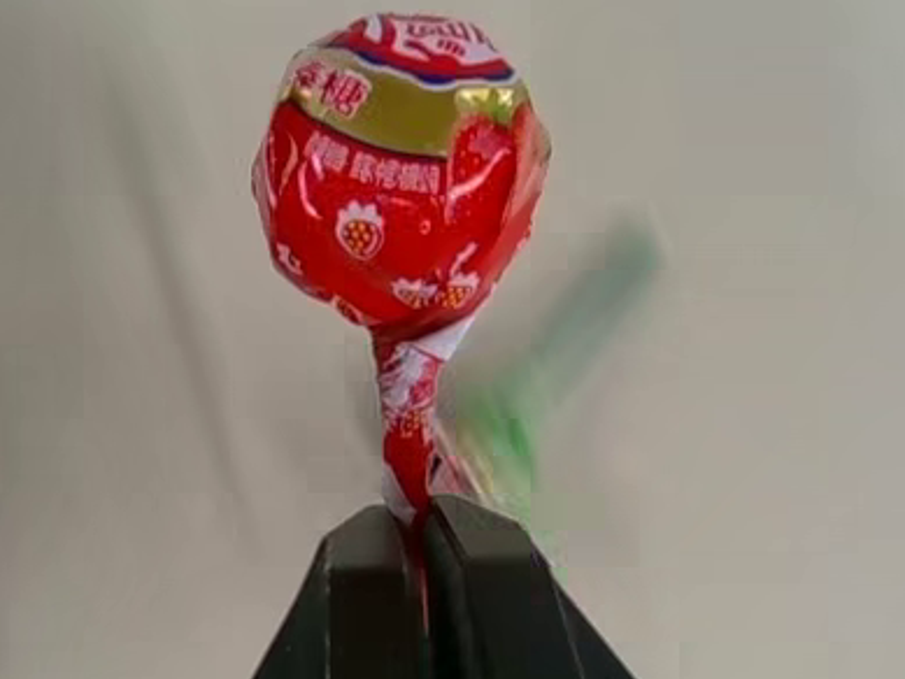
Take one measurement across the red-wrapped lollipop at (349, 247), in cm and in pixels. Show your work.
Real size ≈ 2.3 cm
Edges: (263, 227), (496, 282)
Size in the image = √((496 − 263)² + (282 − 227)²) = 239 px
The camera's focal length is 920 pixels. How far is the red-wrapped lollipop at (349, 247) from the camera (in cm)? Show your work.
Depth = focal length × real size ÷ size in the image = 920 × 2.3 ÷ 239 = 8.9 cm
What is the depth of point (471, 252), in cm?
8.7
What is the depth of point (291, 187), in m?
0.087
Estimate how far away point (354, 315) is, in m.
0.090
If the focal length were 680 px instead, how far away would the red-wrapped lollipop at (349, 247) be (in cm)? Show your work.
Depth = focal length × real size ÷ size in the image = 680 × 2.3 ÷ 239 = 6.5 cm
